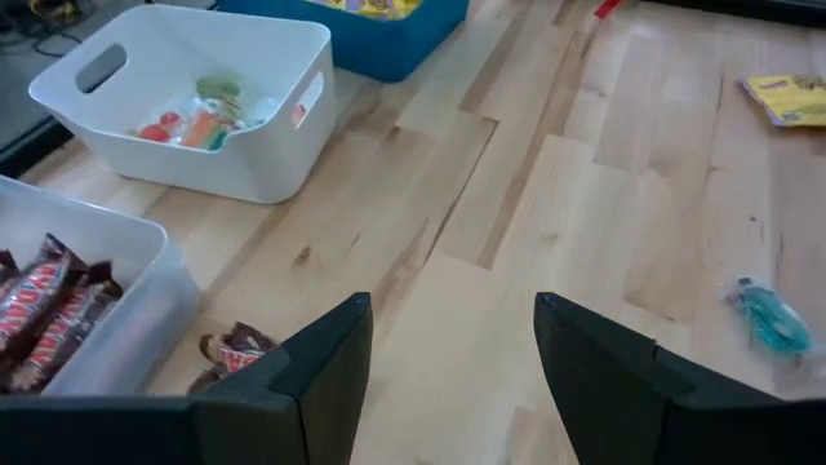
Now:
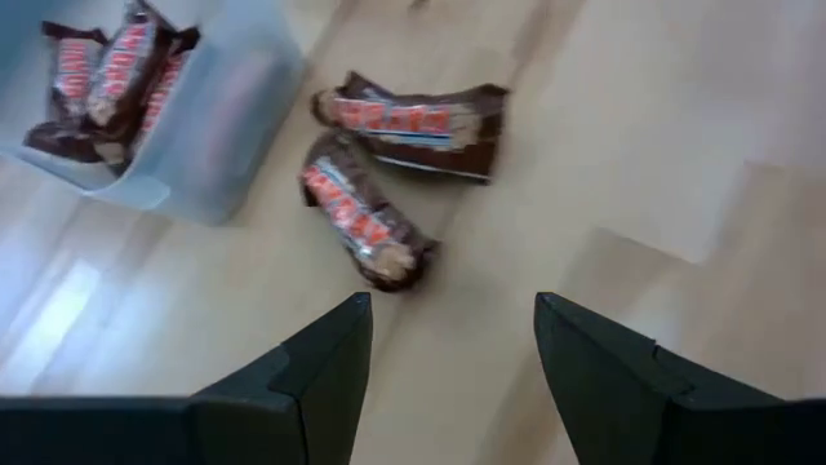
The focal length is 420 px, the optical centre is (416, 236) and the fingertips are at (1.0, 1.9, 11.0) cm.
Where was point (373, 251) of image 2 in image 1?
out of view
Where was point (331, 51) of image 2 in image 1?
[226, 290]
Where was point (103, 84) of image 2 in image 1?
[2, 320]
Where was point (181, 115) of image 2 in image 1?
[87, 356]
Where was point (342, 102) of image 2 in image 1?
[226, 353]
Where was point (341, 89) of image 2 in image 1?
[227, 339]
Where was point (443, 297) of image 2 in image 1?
out of view
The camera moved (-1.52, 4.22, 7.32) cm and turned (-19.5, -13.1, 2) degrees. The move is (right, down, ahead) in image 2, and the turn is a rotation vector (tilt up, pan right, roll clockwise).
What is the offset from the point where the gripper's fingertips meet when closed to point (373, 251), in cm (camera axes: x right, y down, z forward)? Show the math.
Same point in image 1: out of view, so can't triangulate
Estimated depth: about 16.6 cm
Right of the camera = (x - centre x) * depth / focal length = (373 - 416) * 16.6 / 420 = -1.7 cm
Down from the camera = (y - centre y) * depth / focal length = (251 - 236) * 16.6 / 420 = 0.6 cm
Offset = (right, down, depth) - fingertips = (-1.7, 0.6, 16.6) - (1.0, 1.9, 11.0) = (-2.7, -1.3, 5.6) cm
Would closing now pinch that exact spot? no
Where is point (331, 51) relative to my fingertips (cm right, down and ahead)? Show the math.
Same point in image 1: (226, 290)
Lens distortion: small
Without the rotation = (226, 290) rotated by (19.5, 13.1, -2) degrees = (331, 151)
Parallax in y = 151 - 51 = 100 px
Pixels from centre = 151 - 236 = -85 px
Depth = (focal length * move down - pixels from centre * move ahead) / parallax = (420 * 4.22 - (-85) * 7.32) / 100 = (1772.4 - (-622.2)) / 100 = 2394.6 / 100 = 23.9 cm
Right of the camera = (x - centre x) * depth / focal length = (331 - 416) * 23.9 / 420 = -4.8 cm
Down from the camera = (y - centre y) * depth / focal length = (51 - 236) * 23.9 / 420 = -10.5 cm
Offset = (right, down, depth) - fingertips = (-4.8, -10.5, 23.9) - (1.0, 1.9, 11.0) = (-5.8, -12.4, 12.9) cm
Would closing now pinch that exact spot? no
